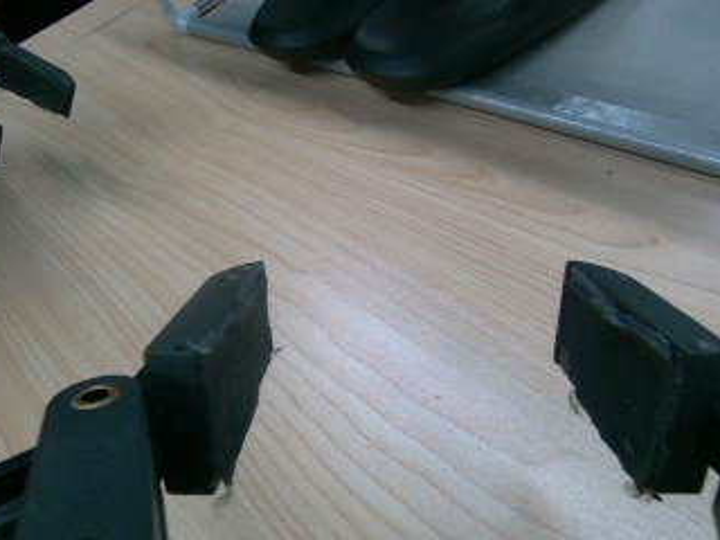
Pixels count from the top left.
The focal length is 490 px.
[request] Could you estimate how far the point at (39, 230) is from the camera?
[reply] approx. 30 centimetres
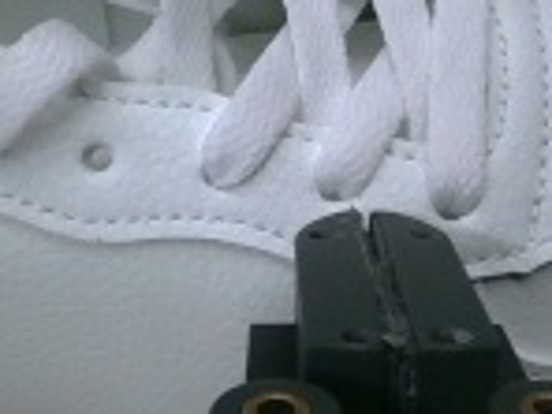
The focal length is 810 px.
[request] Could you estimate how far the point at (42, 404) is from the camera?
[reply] approx. 14 centimetres
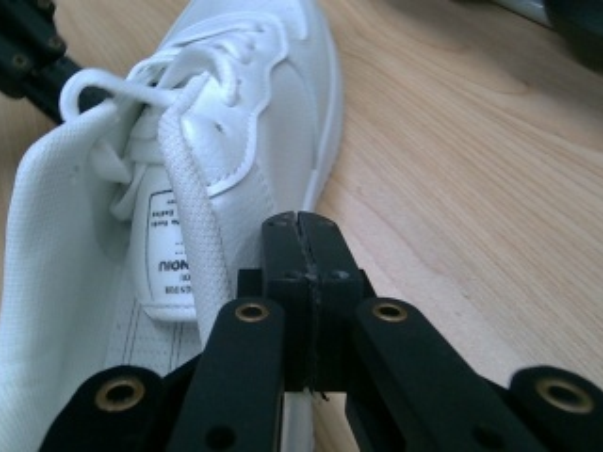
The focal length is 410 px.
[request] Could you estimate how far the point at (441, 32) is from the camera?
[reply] approx. 24 centimetres
